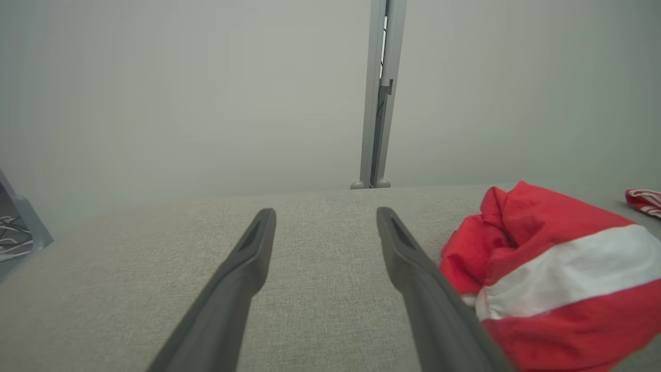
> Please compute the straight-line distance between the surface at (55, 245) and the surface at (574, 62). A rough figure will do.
around 42 inches
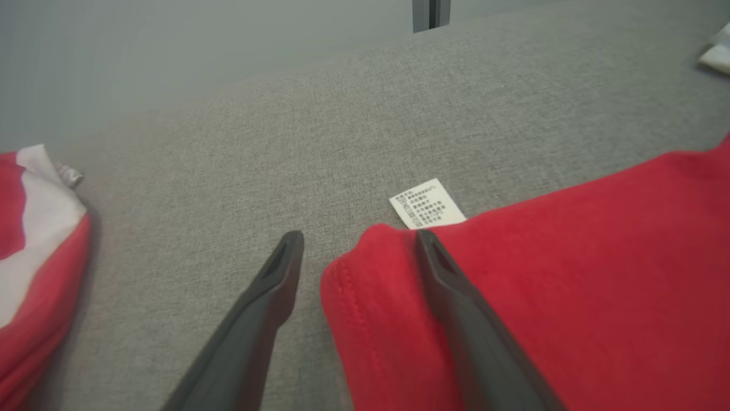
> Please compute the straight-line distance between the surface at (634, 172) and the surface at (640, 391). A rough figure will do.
around 3 inches
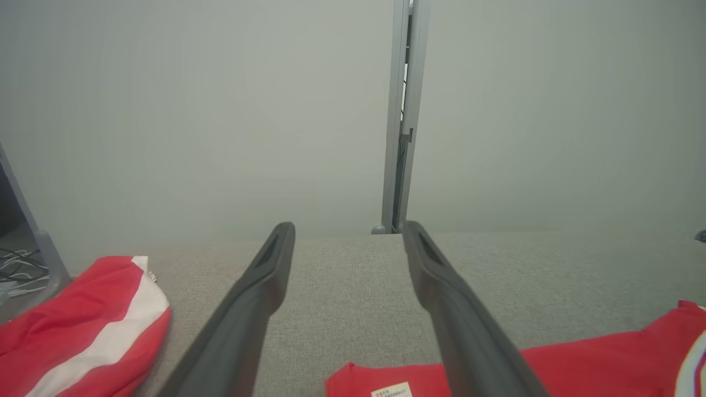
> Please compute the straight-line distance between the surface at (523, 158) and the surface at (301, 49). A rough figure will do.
around 24 inches
